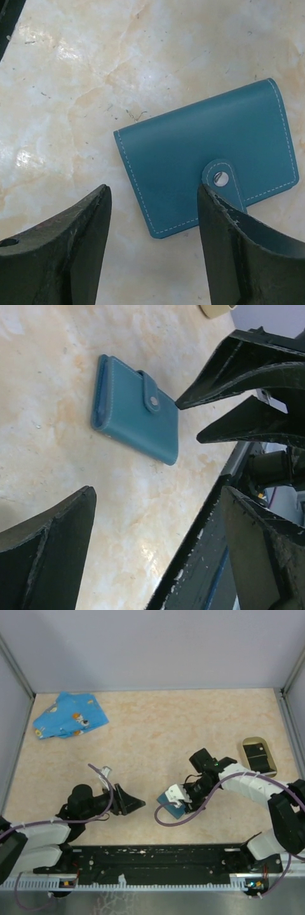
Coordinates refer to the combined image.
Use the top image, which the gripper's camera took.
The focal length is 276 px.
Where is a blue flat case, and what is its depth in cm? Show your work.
Pixel: (205, 155)
Opposite edges: (133, 188), (290, 134)
Apparent span = √((290 - 133)² + (188 - 134)²) = 166 px
Physical span ≈ 10.4 cm
Distance = focal length · physical span / apparent span = 276 · 10.4 / 166 = 17.3 cm
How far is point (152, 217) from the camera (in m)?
0.171
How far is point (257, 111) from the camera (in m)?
0.168
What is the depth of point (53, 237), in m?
0.080
